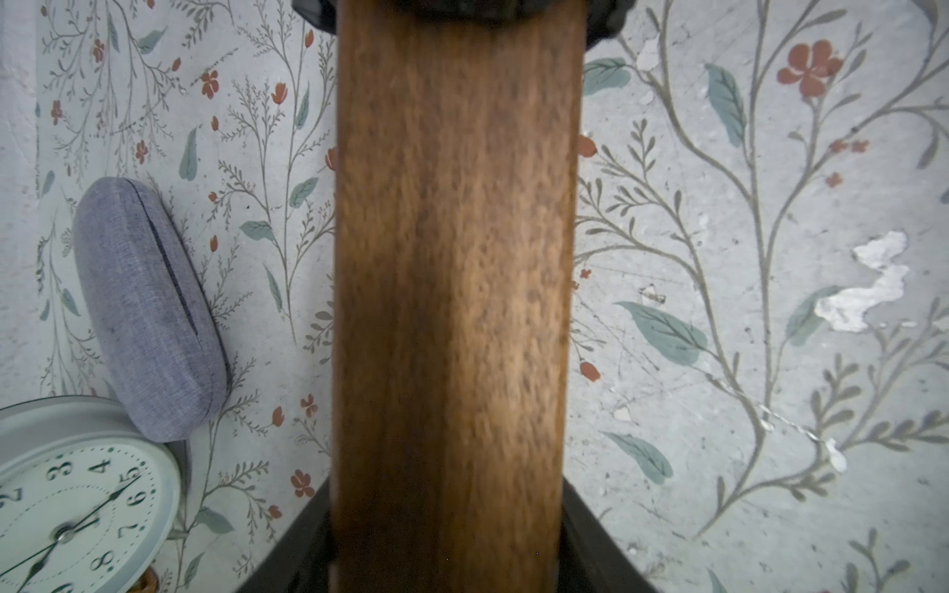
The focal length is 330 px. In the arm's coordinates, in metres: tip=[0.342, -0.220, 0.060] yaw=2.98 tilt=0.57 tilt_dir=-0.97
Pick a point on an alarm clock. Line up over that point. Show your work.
Alarm clock: pixel (90, 483)
Going straight down, the gripper lands at: (501, 410)
Gap right in the image: about -0.201 m
Gap up in the image: about -0.046 m
Image right, in the arm's axes = (cos(yaw), sin(yaw)) = (cos(2.98), sin(2.98)) = (-0.987, 0.161)
Image up, in the arm's axes = (-sin(yaw), cos(yaw)) = (-0.161, -0.987)
Move = gap right * image right + gap up * image up = -0.201 * (-0.987, 0.161) + (-0.046) * (-0.161, -0.987) = (0.206, 0.013) m
Goal = tip + move = (0.342, -0.220) + (0.206, 0.013) = (0.548, -0.207) m
Distance to move = sqrt(0.206^2 + 0.013^2) = 0.206 m
Already lined up (within 0.02 m)? 0.206 >= 0.02, so no
